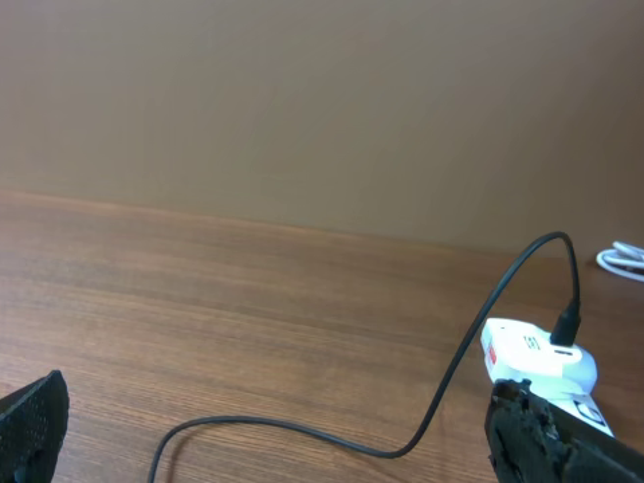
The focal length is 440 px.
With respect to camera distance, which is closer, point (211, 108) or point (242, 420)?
point (242, 420)

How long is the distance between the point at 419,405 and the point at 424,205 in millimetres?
313

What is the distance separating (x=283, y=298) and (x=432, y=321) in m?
0.15

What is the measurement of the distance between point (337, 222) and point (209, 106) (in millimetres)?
234

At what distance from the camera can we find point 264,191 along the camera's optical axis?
0.61m

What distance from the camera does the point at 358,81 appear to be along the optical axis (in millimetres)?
534

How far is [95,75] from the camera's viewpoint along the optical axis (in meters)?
0.56

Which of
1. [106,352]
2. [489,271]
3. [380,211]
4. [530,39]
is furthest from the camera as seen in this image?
[380,211]

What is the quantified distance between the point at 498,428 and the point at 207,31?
551 mm

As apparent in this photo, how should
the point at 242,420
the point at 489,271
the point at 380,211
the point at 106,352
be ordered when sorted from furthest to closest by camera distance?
the point at 380,211 > the point at 489,271 > the point at 106,352 > the point at 242,420

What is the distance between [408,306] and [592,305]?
212 mm

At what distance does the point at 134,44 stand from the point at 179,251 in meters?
0.27

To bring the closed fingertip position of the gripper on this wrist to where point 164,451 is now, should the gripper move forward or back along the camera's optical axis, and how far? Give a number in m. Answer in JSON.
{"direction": "forward", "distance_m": 0.185}

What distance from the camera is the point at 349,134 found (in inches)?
22.21

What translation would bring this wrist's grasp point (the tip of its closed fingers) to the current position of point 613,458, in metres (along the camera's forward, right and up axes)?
(-0.028, 0.051, 0.003)

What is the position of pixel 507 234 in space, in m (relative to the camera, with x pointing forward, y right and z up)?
(0.607, 0.246, 0.010)

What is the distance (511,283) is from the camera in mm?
535

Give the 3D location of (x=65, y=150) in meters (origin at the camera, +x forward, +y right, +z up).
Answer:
(0.610, -0.382, 0.135)

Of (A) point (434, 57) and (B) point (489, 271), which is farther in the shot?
(B) point (489, 271)

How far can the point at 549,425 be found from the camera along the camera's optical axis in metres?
0.08

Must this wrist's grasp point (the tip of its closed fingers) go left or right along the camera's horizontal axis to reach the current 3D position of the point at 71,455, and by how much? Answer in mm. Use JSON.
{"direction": "left", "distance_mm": 153}

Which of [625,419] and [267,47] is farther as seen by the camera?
[267,47]

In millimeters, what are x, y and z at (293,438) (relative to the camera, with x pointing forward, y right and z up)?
(303, -21, -138)

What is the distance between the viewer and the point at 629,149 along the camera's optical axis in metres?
0.55

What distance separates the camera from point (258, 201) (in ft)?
2.03

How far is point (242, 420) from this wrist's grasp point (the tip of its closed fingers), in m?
0.24

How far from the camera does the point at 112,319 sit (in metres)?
0.39
